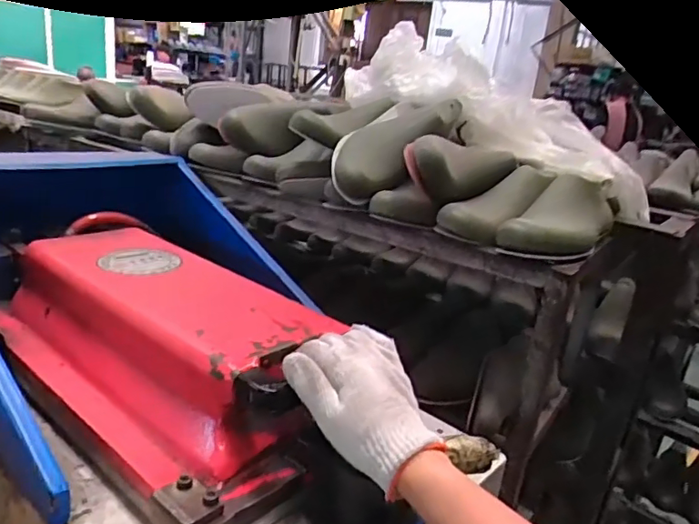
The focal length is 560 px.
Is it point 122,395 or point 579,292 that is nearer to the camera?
point 122,395

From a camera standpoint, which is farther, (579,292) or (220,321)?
(579,292)

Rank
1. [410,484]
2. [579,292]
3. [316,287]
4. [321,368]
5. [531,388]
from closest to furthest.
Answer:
1. [410,484]
2. [321,368]
3. [531,388]
4. [579,292]
5. [316,287]

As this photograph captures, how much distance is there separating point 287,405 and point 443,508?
0.147 metres

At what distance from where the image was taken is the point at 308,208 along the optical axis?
845mm

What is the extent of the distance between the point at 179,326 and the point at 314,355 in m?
0.146

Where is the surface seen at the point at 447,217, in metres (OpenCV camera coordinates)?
(0.123, -0.055, 0.702)

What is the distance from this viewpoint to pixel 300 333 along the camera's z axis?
21.75 inches

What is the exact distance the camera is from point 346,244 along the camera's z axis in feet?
4.075

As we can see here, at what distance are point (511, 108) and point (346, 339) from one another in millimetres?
527

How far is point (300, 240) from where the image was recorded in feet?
4.226

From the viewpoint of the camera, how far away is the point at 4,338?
652 mm

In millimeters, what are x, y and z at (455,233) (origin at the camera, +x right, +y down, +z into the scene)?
(133, -36, 702)

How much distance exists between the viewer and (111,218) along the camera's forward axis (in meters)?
0.819

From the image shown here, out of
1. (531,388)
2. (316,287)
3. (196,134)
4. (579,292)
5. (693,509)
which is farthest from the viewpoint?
(693,509)

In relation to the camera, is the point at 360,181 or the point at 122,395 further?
the point at 360,181

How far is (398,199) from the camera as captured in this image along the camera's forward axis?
727mm

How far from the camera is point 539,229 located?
63.4 cm

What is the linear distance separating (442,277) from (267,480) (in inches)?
27.31

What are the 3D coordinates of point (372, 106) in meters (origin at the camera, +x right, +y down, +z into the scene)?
(0.038, -0.255, 0.920)

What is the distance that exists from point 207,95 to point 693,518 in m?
1.457

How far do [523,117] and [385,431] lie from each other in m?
0.622

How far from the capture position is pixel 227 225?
0.877 metres
